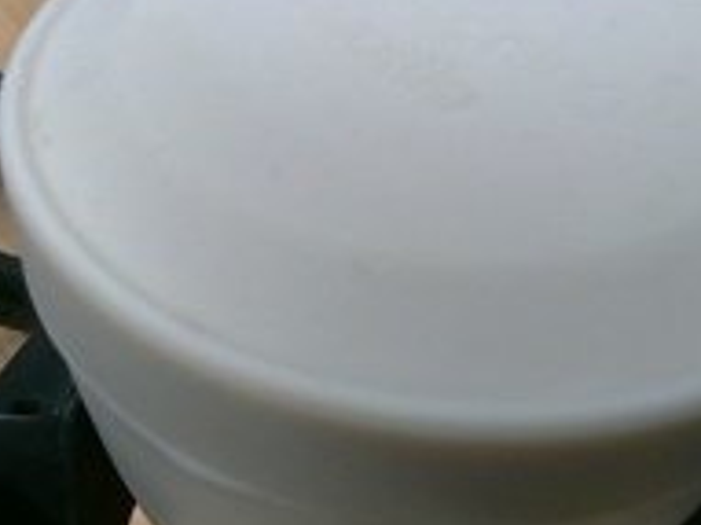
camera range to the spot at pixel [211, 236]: 5.0 centimeters
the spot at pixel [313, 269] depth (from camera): 4.9 centimeters
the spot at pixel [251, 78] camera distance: 5.8 centimeters
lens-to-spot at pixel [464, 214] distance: 5.2 centimeters
